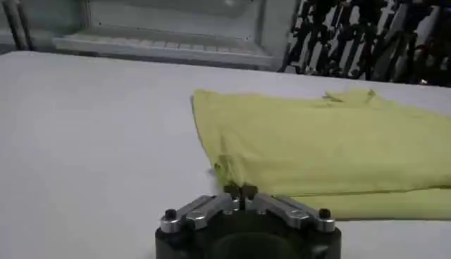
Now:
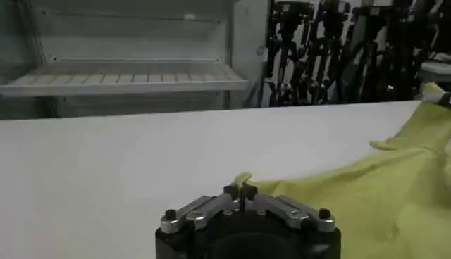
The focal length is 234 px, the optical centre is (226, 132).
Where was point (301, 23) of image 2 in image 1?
[335, 5]
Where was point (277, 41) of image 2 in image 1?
[308, 24]
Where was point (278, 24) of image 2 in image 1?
[311, 7]
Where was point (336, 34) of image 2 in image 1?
[372, 21]
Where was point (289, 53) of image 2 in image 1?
[319, 36]
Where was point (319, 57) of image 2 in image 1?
[350, 42]
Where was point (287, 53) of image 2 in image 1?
[316, 35]
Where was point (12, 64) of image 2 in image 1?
[65, 22]
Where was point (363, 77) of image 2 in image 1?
[396, 69]
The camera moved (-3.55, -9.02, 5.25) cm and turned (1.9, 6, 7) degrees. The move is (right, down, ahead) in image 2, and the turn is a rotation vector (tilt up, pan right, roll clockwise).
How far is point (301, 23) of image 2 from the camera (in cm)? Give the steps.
Match in image 1: (335, 5)
Lens distortion: small
Without the rotation = (335, 5) rotated by (-1.9, -6, -7) degrees = (290, 9)
Disparity in y = 9 - 23 = -14 px
Pixels from centre = 9 - 132 = -123 px
Depth = (focal length * move down - pixels from centre * move ahead) / disparity = (234 * (-9.02) - (-123) * 5.25) / (-14) = (-2110.68 - (-645.75)) / (-14) = -1464.93 / (-14) = 104.6 cm
